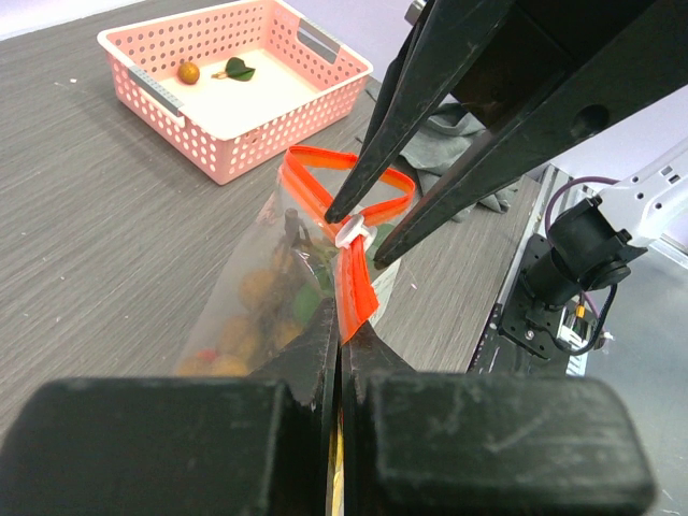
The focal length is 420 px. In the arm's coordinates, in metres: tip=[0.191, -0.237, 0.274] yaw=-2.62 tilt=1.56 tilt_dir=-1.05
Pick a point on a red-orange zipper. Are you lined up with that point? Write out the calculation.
Red-orange zipper: pixel (356, 288)
Where the gripper would land if lowered vertically: (337, 308)
Offset right in the picture ≈ -0.002 m
Offset up in the picture ≈ -0.009 m (measured in the arm's xy plane; from this camera angle, the point appears above the landing spot)
Picture right, in the arm's axes = (cos(yaw), sin(yaw)) = (cos(-2.62), sin(-2.62)) = (-0.867, -0.498)
Picture up, in the arm's axes = (-sin(yaw), cos(yaw)) = (0.498, -0.867)
Move = offset right · picture right + offset up · picture up = -0.002 · (-0.867, -0.498) + (-0.009) · (0.498, -0.867) = (-0.003, 0.009) m
New position = tip + move = (0.191, -0.237) + (-0.003, 0.009) = (0.188, -0.228) m
Distance to move = √((-0.003)² + 0.009²) = 0.009 m
Lined up (within 0.02 m)? 0.009 < 0.02, so yes
